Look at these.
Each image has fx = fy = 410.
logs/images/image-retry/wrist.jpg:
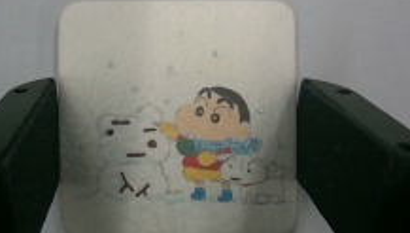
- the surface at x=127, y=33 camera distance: 9.8 centimeters
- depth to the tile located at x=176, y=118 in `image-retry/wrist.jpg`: 9.5 centimeters
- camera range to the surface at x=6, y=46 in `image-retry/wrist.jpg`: 9.9 centimeters
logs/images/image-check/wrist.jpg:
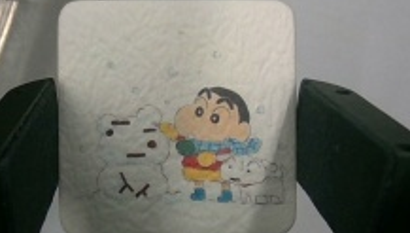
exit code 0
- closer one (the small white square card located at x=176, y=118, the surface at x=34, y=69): the small white square card located at x=176, y=118
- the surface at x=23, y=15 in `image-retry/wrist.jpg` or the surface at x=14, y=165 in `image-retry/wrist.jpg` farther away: the surface at x=23, y=15 in `image-retry/wrist.jpg`
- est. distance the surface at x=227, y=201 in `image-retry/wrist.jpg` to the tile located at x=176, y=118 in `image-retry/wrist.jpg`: 2.5 centimeters
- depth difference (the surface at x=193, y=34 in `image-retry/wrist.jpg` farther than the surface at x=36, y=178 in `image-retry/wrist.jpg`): 2.7 centimeters
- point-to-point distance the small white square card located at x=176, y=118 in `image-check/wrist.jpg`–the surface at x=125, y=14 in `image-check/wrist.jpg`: 2.7 centimeters
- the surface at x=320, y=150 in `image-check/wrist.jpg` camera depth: 9.2 centimeters
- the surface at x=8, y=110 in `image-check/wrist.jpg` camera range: 7.8 centimeters
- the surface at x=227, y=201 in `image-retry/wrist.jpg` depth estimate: 10.2 centimeters
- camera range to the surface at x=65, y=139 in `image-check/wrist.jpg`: 9.3 centimeters
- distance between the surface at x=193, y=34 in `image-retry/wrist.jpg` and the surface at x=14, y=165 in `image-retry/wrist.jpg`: 5.4 centimeters
